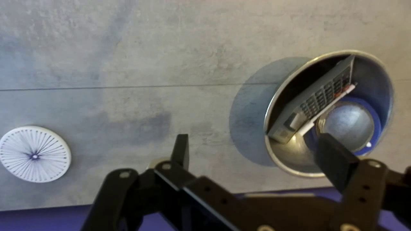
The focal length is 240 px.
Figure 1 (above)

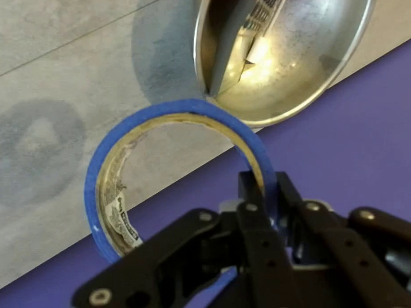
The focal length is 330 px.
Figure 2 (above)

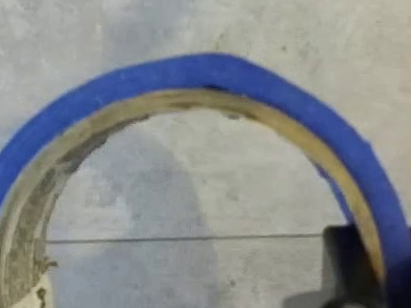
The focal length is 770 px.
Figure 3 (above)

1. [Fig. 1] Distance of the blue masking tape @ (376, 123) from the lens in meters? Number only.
0.357
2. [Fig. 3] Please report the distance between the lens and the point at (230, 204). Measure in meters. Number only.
0.272
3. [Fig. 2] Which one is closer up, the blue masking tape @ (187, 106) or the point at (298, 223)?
point at (298, 223)
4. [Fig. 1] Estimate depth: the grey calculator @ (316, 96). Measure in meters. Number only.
0.322
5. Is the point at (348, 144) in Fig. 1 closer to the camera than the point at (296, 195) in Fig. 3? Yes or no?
No.
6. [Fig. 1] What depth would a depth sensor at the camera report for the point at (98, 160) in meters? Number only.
0.409
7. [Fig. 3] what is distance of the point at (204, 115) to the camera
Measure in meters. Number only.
0.265
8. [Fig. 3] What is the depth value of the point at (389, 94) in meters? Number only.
0.261
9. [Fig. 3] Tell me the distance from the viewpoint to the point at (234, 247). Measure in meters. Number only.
0.276
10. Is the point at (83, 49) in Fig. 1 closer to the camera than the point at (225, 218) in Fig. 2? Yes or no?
No.
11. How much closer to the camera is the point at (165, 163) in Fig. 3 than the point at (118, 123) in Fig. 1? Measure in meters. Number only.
0.117
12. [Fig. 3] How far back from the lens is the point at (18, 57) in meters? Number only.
0.263
